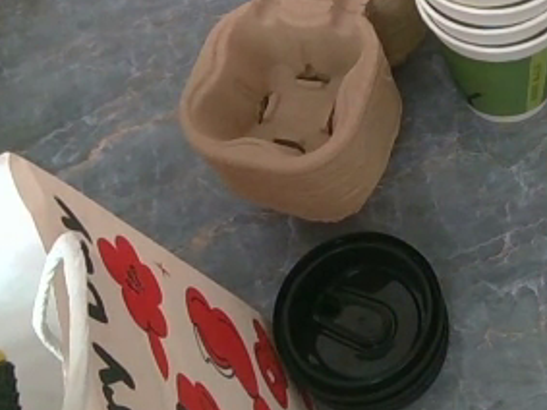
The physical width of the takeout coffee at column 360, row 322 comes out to 0.089 m.
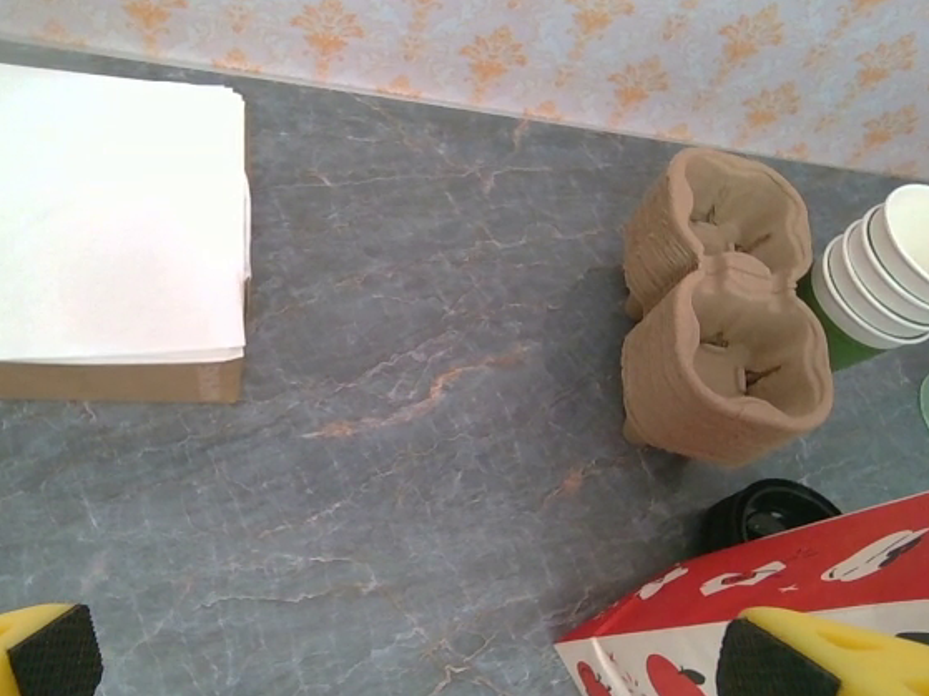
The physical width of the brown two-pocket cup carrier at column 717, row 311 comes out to 0.123 m.
